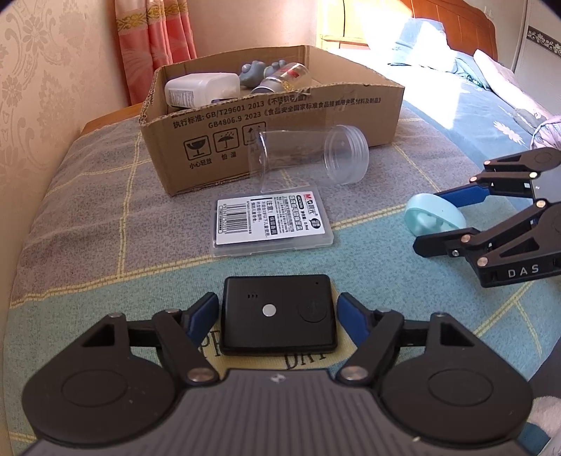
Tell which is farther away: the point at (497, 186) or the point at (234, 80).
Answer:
the point at (234, 80)
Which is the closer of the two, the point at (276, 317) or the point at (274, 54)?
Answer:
the point at (276, 317)
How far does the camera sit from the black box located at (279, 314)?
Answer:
5.8 inches
